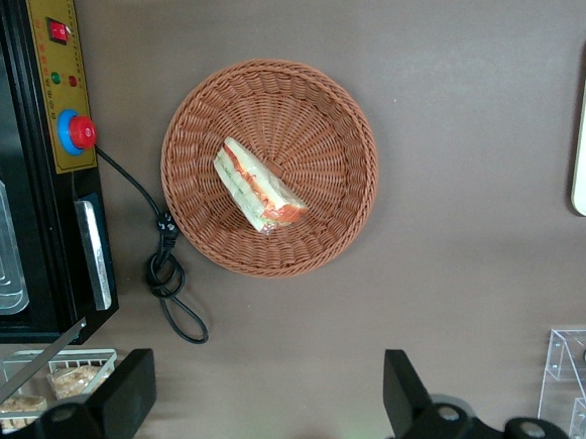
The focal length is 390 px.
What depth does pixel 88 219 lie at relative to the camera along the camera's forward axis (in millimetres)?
497

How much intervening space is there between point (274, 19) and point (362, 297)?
42.8 centimetres

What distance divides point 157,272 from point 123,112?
24.4 centimetres

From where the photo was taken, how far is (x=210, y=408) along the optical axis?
68.5 cm

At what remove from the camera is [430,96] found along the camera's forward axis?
1.808 feet

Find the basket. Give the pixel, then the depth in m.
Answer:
[319, 104], 0.534 m

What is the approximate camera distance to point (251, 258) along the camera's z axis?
575 millimetres

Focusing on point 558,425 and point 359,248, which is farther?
point 558,425

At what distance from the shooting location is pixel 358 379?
0.661 meters

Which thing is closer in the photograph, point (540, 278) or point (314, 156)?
point (314, 156)

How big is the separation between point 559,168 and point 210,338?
0.604m

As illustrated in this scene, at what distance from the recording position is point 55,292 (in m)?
0.484

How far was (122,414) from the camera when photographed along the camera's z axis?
120 millimetres

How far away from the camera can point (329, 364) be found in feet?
2.153

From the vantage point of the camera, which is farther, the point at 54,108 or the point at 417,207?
the point at 417,207

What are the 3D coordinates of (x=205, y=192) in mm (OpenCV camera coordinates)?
(-129, -40, 579)

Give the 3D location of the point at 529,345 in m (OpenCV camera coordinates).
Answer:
(0.393, 0.210, 0.634)

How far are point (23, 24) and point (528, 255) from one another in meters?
0.727

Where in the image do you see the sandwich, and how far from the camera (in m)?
(259, 185), 0.485 m
